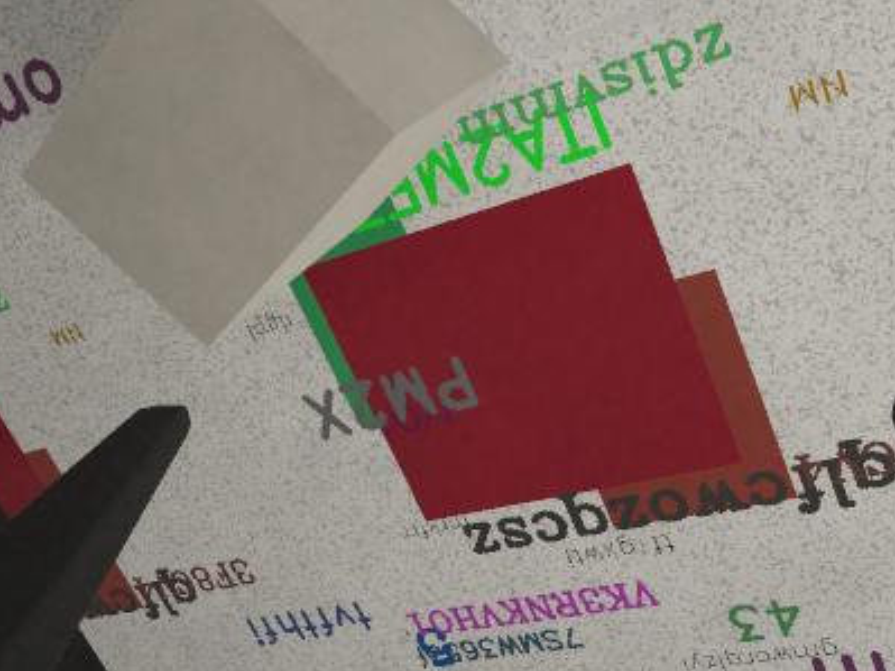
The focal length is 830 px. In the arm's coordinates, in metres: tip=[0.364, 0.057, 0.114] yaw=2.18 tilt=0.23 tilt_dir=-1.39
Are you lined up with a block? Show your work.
Block: pixel (256, 108)
Spot straight below the gripper: (659, 129)
Offset right in the image ≈ -0.080 m
Offset up in the image ≈ 0.024 m
Image right, in the arm's axes = (cos(yaw), sin(yaw)) = (cos(2.18), sin(2.18)) = (-0.572, 0.820)
Image up, in the arm's axes = (-sin(yaw), cos(yaw)) = (-0.820, -0.572)
Move = offset right · image right + offset up · image up = -0.080 · (-0.572, 0.820) + 0.024 · (-0.820, -0.572) = (0.026, -0.079) m
Goal = tip + move = (0.364, 0.057) + (0.026, -0.079) = (0.390, -0.022) m
Distance to move = √(0.026² + (-0.079)²) = 0.083 m
Lined up (within 0.02 m)? 0.083 ≥ 0.02, so no
